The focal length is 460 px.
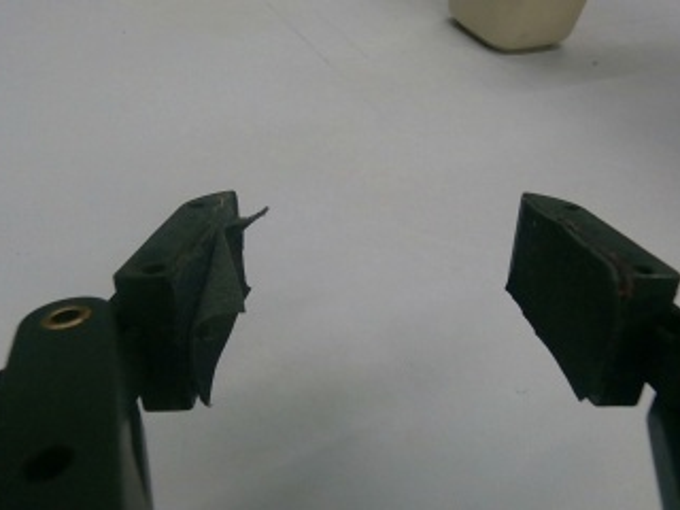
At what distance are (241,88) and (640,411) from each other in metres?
0.240

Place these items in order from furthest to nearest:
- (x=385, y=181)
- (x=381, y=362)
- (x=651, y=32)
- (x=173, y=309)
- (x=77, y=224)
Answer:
(x=651, y=32)
(x=385, y=181)
(x=77, y=224)
(x=381, y=362)
(x=173, y=309)

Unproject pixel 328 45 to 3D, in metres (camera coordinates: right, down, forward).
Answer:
(-0.008, -0.141, 0.309)

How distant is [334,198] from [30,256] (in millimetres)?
117

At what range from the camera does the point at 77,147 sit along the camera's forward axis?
0.687ft

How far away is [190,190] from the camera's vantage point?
0.650 ft

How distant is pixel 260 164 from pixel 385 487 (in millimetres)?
148

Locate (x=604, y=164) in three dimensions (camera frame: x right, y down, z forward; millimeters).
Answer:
(146, -50, 248)

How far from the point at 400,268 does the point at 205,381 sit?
108 millimetres

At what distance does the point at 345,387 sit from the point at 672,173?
0.230 metres

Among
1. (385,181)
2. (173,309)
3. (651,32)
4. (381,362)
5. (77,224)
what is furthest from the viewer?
(651,32)

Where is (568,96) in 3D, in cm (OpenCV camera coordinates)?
(15.1, -10.5, 29.8)

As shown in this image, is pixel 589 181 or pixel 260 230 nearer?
pixel 260 230

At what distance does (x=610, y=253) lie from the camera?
0.081 m

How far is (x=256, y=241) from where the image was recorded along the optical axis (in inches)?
7.18

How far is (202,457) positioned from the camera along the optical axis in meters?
0.126

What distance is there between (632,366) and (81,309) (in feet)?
0.308

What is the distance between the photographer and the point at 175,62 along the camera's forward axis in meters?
0.271

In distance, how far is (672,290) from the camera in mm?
75

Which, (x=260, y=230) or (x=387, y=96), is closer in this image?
(x=260, y=230)

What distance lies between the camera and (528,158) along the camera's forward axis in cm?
24.4

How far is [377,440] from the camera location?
133 mm

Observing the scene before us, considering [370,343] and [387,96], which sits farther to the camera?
[387,96]
